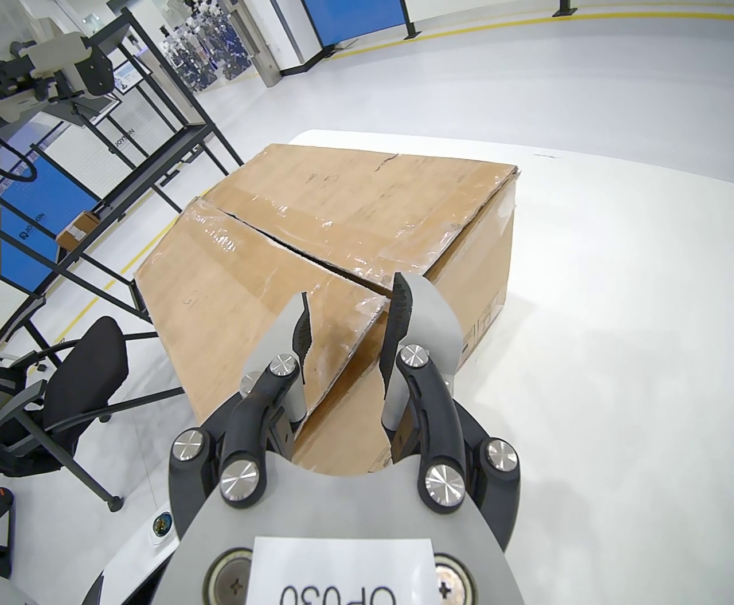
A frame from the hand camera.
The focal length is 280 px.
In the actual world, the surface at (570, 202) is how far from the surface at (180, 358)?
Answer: 43.4 cm
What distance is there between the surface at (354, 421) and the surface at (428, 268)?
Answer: 9.2 cm
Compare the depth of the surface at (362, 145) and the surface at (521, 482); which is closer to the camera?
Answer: the surface at (521, 482)
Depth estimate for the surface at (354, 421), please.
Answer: 15.2 cm
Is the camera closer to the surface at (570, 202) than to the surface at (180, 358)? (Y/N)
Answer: N
